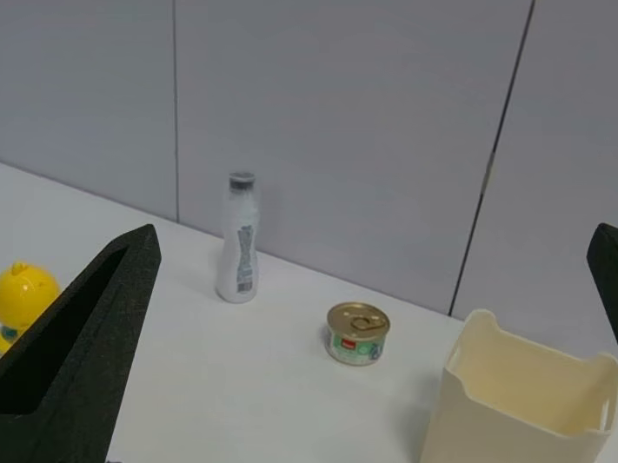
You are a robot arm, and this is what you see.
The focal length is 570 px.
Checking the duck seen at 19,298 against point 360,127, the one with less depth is the duck seen at 19,298.
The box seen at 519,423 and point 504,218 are 0.267 metres apart.
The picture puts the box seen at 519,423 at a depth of 0.379 metres.
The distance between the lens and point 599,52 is 0.490 metres.
